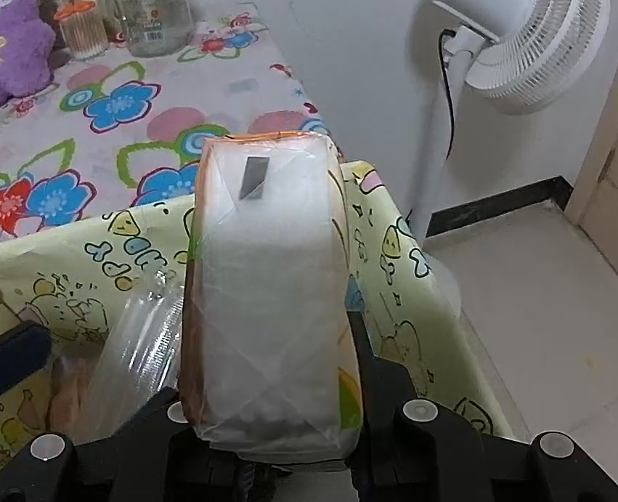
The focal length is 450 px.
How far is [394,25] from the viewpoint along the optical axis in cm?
68.9

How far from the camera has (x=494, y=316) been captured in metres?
1.076

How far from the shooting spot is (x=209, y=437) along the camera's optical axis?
0.228 feet

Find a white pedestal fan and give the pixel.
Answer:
(521,27)

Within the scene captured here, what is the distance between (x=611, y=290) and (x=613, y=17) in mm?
744

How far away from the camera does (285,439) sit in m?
0.067

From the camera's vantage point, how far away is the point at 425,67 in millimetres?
771

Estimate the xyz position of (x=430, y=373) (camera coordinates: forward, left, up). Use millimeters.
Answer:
(140, -40, -41)

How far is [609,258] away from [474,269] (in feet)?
1.443

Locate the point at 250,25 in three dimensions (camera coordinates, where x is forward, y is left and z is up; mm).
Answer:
(517, 74, 287)

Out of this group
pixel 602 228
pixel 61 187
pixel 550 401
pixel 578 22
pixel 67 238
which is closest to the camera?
pixel 67 238

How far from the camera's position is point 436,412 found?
80 millimetres

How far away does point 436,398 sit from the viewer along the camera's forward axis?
13.6cm

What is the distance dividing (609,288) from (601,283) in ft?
0.095

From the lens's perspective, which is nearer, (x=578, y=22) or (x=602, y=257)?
(x=578, y=22)

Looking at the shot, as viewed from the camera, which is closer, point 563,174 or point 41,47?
point 41,47

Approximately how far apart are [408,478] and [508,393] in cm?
103.1

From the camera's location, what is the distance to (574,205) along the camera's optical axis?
1.188 m
